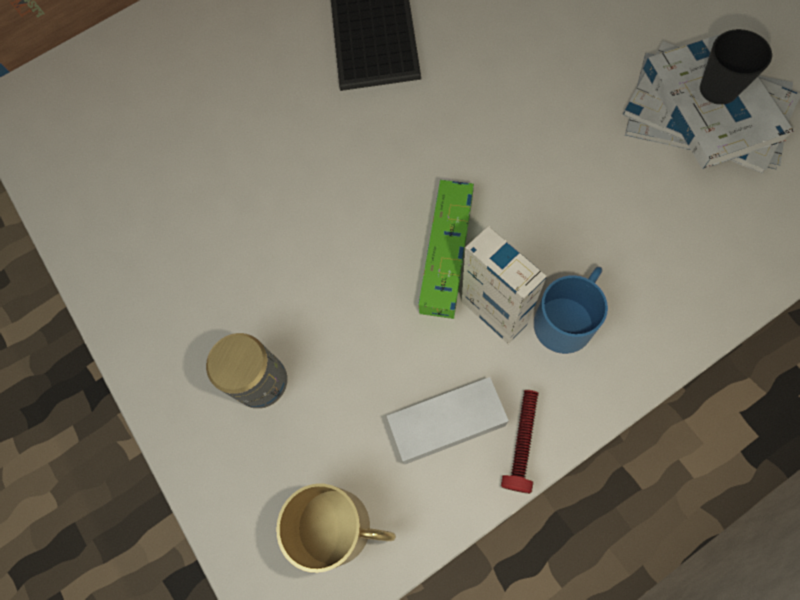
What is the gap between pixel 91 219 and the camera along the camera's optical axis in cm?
95.1

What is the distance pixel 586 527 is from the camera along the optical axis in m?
1.404

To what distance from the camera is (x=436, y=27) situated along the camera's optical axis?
1028mm

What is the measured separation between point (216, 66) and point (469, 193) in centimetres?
48.9

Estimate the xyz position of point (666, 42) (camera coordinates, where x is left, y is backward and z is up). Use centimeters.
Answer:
(-40.7, -95.9, 39.3)

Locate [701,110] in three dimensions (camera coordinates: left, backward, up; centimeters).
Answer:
(-42.6, -88.7, 26.8)

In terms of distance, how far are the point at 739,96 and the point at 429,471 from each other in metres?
0.680

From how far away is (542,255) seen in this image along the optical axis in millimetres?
879

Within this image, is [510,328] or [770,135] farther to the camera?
[770,135]

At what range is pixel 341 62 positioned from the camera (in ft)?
3.281

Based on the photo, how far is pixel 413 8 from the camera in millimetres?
1045

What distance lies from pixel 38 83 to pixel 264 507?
2.623 ft

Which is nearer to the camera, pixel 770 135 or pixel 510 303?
pixel 510 303

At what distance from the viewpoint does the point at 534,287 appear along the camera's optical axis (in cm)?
67.2

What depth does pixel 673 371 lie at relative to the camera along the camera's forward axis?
812 millimetres

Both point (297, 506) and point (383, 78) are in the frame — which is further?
point (383, 78)

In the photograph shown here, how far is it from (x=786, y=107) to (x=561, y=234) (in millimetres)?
378
